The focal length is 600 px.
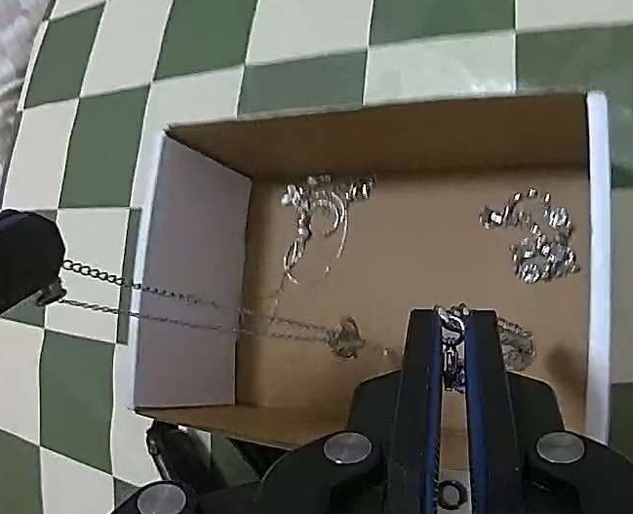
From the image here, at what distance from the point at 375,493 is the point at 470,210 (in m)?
0.192

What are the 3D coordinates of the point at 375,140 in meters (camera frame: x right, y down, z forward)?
(0.023, -0.047, 0.238)

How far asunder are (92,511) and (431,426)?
0.332 metres

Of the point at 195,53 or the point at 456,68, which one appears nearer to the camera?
the point at 456,68

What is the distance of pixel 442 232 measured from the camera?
0.260 meters

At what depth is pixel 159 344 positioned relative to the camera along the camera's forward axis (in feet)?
0.831

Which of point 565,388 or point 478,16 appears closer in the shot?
point 565,388

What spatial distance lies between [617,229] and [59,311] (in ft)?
1.102

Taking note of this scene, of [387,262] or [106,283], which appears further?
[106,283]

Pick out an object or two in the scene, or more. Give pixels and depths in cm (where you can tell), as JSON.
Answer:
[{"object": "cardboard box", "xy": [598, 255], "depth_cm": 16.2}, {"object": "silver chain", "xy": [222, 308]}]

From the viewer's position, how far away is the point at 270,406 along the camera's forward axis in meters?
0.290

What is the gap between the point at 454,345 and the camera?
0.123 meters

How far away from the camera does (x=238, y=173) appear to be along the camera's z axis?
11.79 inches

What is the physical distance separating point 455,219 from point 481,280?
0.029 meters

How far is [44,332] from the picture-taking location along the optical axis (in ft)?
1.254

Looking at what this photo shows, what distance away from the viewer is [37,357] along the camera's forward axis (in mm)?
383

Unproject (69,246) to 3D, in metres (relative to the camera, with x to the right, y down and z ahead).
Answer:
(-0.167, -0.003, 0.380)

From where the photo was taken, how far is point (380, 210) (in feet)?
0.905
